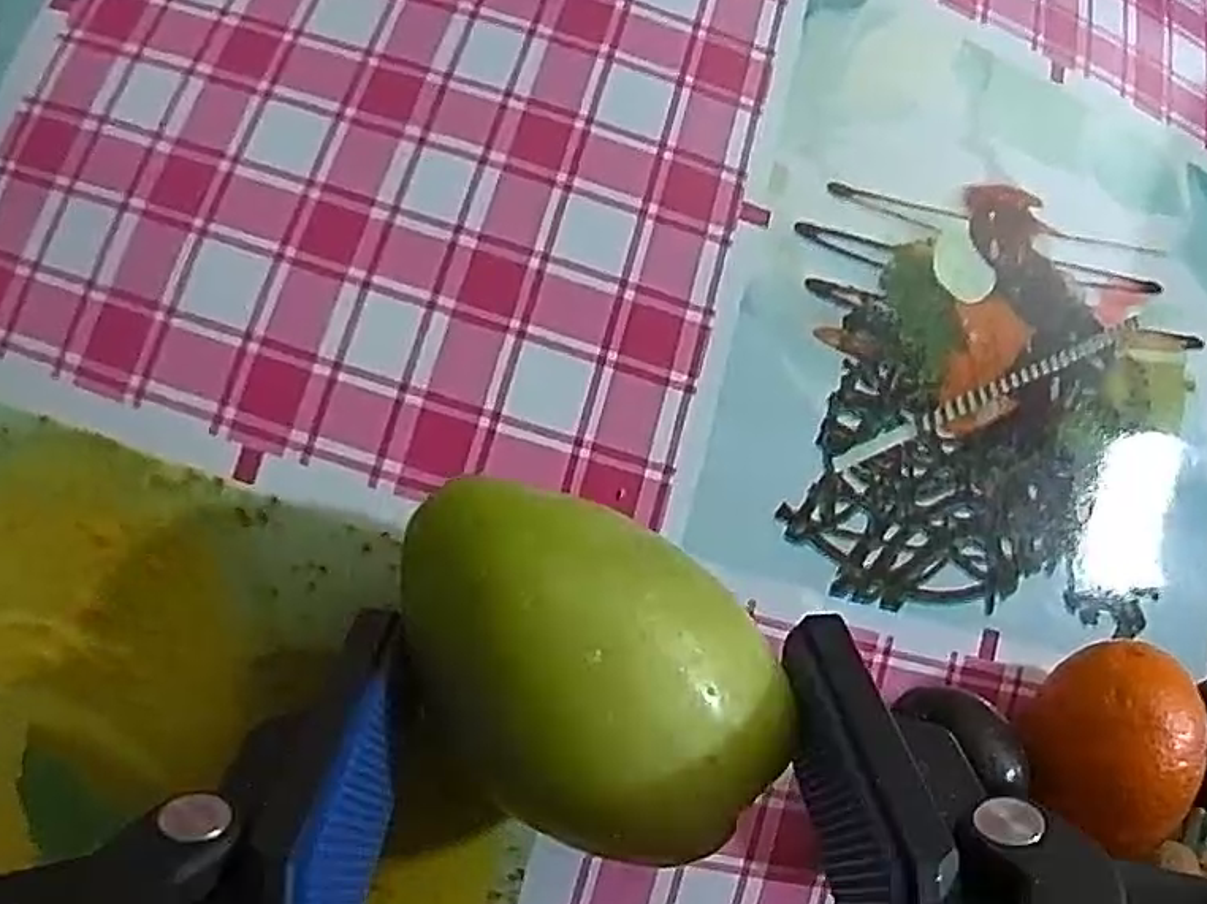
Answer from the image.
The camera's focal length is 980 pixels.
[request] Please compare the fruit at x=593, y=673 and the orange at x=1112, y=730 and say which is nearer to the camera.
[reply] the fruit
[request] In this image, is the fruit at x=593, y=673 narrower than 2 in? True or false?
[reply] true
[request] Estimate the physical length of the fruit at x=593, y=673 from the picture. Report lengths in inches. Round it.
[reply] 2 in
